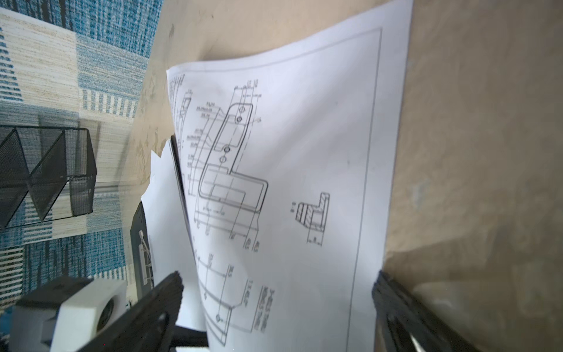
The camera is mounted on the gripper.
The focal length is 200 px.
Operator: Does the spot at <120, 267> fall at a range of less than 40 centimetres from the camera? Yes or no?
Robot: no
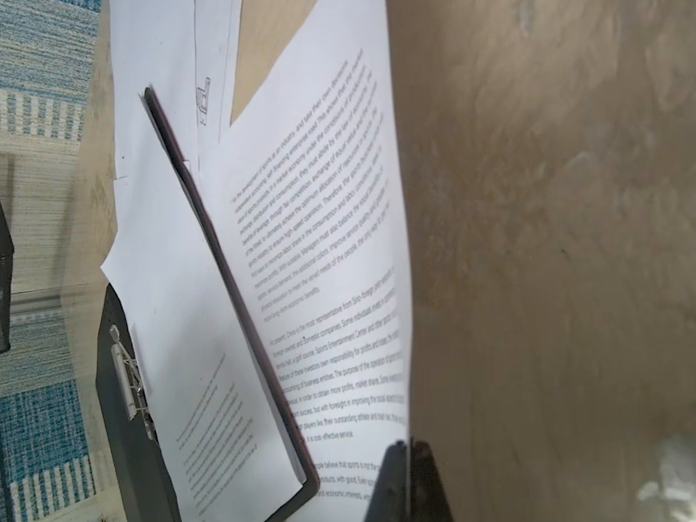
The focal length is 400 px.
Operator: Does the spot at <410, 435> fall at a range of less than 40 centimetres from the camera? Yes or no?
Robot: yes
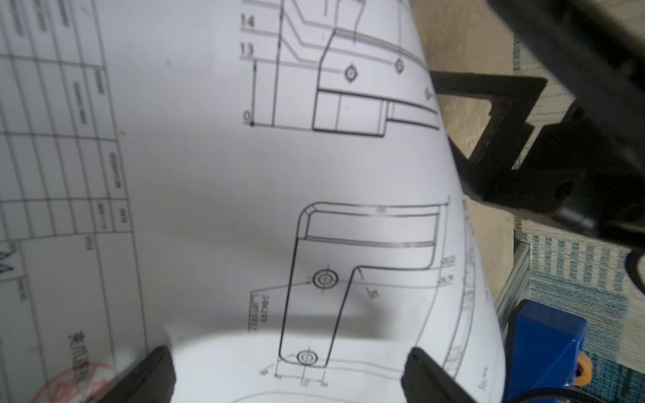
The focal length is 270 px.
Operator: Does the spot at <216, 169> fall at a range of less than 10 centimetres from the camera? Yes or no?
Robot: yes
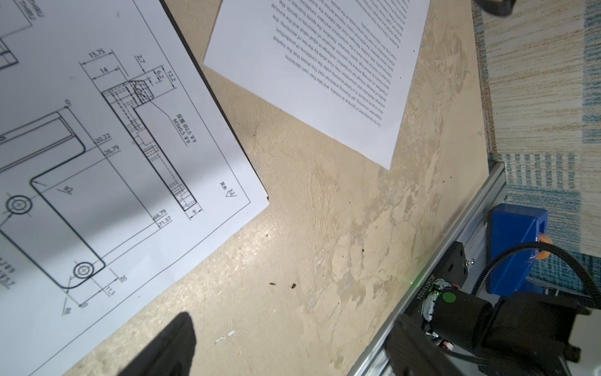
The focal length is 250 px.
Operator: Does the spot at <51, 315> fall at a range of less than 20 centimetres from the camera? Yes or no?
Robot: yes
